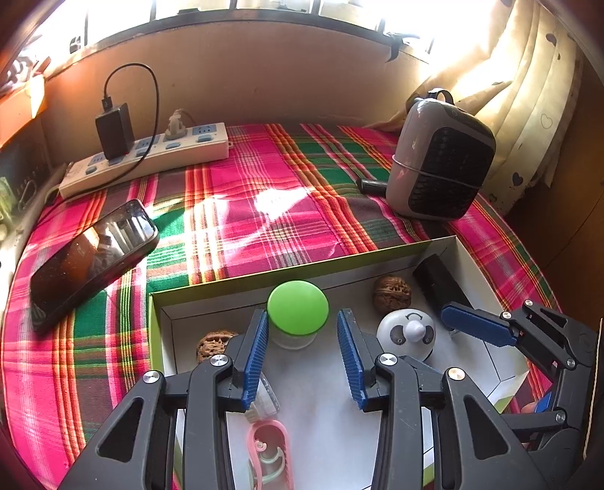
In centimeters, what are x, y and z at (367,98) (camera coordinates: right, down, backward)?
(13.5, -32.2, -38.3)

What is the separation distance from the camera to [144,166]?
0.22m

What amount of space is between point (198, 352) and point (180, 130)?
27.6cm

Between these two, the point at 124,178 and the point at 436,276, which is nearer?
the point at 436,276

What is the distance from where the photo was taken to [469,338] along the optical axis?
0.15 metres

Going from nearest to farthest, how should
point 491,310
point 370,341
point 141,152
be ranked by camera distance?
1. point 370,341
2. point 491,310
3. point 141,152

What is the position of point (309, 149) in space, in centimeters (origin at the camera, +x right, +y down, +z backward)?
(1.1, -15.2, -30.8)

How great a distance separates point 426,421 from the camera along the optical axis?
0.11m

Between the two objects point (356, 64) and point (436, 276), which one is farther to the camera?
point (356, 64)

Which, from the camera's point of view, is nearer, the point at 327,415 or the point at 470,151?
the point at 327,415

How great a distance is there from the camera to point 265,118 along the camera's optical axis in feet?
1.22

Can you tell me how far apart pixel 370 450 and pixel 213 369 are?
0.361 ft

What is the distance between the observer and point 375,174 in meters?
0.29

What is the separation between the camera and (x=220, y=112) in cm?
33.5

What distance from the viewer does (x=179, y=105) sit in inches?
11.70

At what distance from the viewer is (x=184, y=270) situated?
159mm

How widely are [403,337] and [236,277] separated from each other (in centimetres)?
10.8

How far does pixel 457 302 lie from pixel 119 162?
379 mm

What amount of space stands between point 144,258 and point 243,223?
0.09 m

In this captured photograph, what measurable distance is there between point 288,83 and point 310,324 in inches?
15.96

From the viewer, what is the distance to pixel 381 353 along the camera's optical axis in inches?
3.24

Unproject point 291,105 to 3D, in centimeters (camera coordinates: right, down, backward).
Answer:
(-2.0, -27.9, -36.6)

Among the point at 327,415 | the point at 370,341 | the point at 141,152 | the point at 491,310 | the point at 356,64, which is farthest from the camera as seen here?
the point at 356,64
